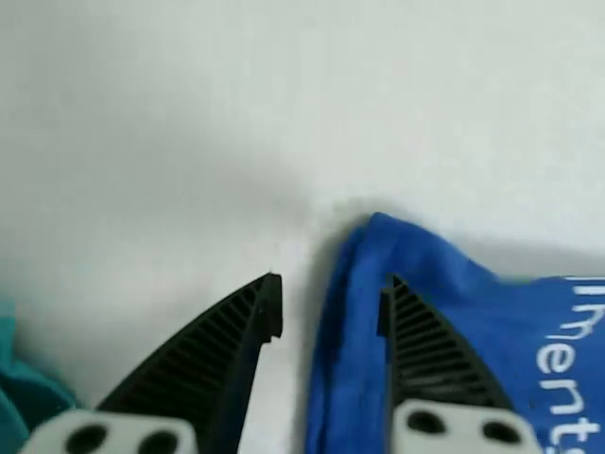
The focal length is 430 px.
estimated 3D distance, pixel 442,165 to pixel 158,335 = 11.4 centimeters
direct distance pixel 198,278–pixel 333,242 = 4.8 centimeters
dist pixel 591,377 to pixel 98,242 = 19.0 centimeters
